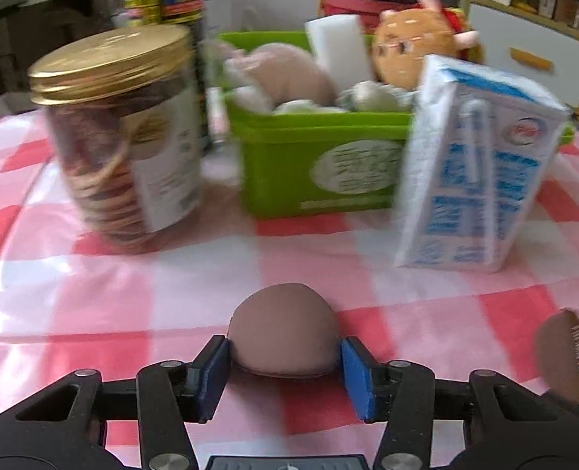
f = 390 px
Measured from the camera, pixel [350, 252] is 20.9 centimetres away.
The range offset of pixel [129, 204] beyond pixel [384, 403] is 9.0 centimetres.
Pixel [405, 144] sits 20.5 centimetres from the camera.
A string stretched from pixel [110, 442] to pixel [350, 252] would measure 15.0 centimetres.
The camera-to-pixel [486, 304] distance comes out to 18.5 centimetres.
